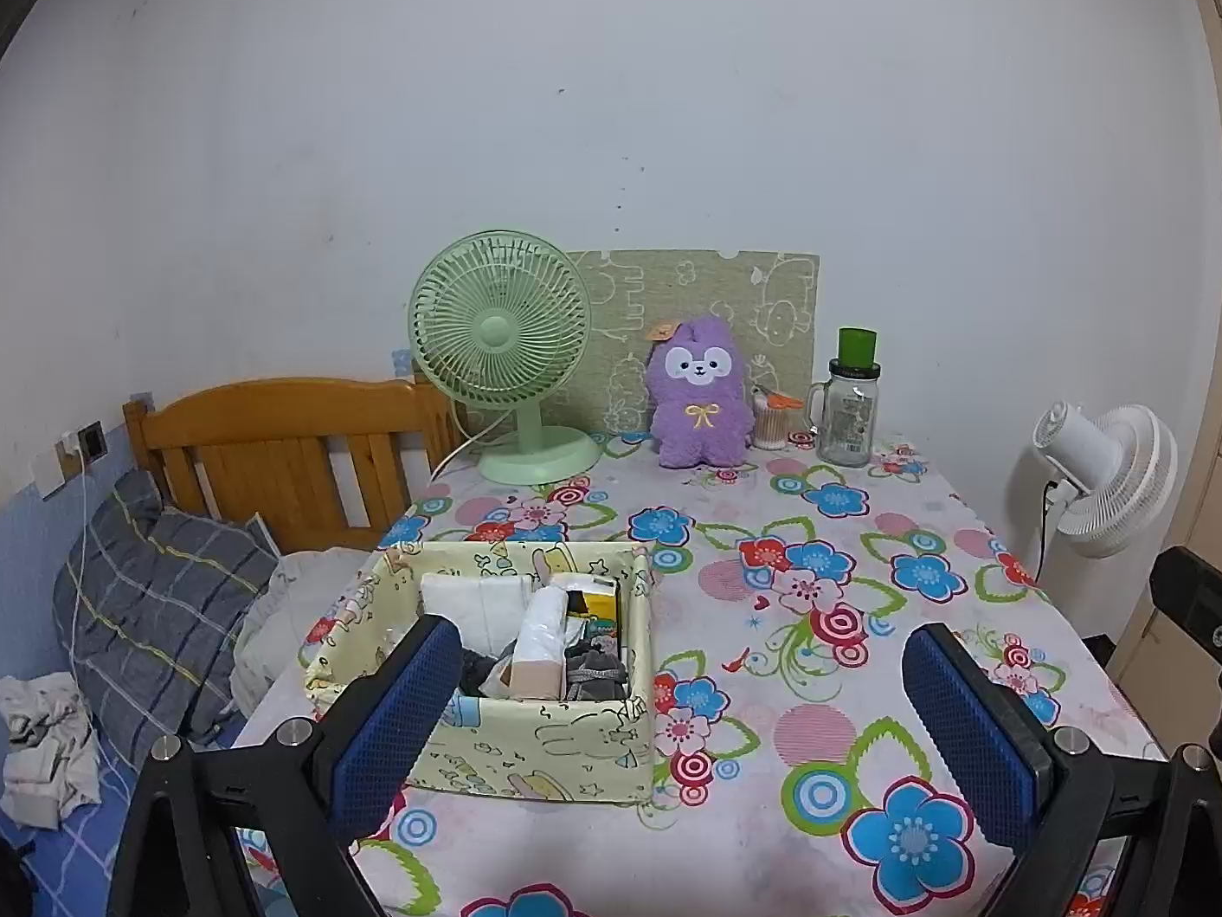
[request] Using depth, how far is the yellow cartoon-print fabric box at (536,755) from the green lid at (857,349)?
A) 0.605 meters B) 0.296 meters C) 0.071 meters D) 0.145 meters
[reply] A
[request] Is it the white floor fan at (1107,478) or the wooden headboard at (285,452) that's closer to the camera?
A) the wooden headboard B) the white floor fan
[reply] B
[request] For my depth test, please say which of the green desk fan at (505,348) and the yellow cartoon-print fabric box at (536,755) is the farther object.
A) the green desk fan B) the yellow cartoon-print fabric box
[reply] A
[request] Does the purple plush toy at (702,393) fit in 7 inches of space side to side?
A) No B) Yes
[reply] B
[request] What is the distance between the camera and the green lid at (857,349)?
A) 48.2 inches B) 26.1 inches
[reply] B
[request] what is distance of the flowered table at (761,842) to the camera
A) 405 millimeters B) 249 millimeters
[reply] B
